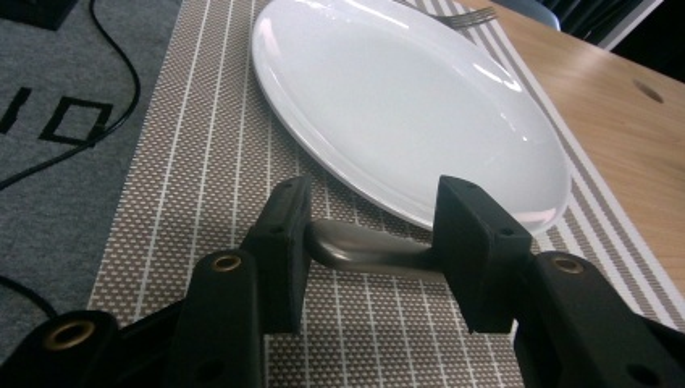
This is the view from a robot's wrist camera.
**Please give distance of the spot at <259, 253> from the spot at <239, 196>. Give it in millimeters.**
69 mm or so.

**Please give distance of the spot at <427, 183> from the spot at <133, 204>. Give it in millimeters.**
132 mm or so.

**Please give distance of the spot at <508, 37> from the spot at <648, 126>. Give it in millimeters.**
181 mm or so.

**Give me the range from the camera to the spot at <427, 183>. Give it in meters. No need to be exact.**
I'd say 0.18 m.

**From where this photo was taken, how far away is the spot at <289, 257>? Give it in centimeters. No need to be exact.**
Depth: 7 cm.

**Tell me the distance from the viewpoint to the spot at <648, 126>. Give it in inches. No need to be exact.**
It's roughly 15 in from the lens.

